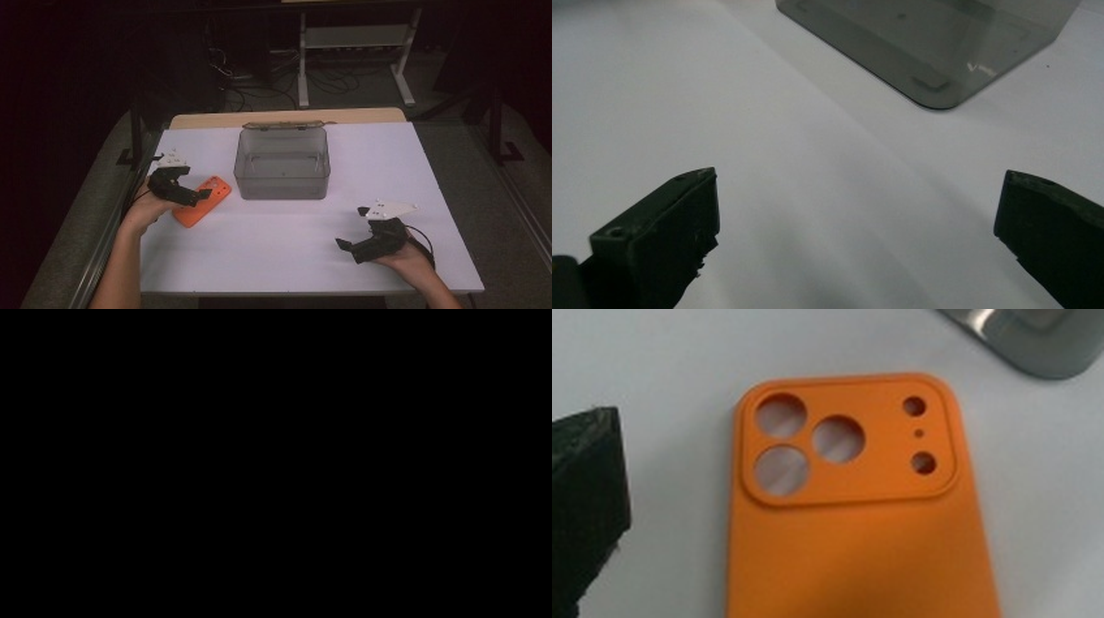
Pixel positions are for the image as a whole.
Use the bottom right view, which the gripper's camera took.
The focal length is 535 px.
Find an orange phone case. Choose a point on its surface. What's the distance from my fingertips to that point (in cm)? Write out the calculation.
Where the fingertips would meet: pixel (881, 428), depth ≈ 11.4 cm
Orange phone case: pixel (857, 550), depth ≈ 15.3 cm
Ahead = object depth − fingertip depth = 15.3 − 11.4 = 3.9 cm
Right of the fingertips ≈ -0.4 cm
Down from the fingertips ≈ 3.8 cm
Straight-line distance = √(ahead² + right² + down²) = √(3.9² + (-0.4)² + 3.8²) = 5.5 cm
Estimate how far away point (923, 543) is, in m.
0.15
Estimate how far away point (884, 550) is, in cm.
15.3
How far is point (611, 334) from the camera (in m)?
0.21
